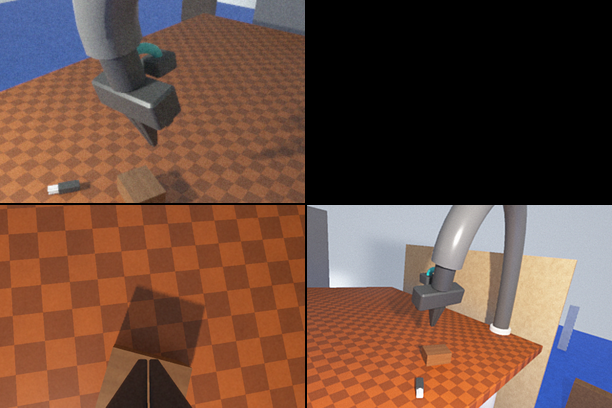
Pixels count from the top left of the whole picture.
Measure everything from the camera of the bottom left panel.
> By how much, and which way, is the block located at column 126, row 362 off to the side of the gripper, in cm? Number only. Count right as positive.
-1.7
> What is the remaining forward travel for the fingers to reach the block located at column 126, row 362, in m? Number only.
0.051
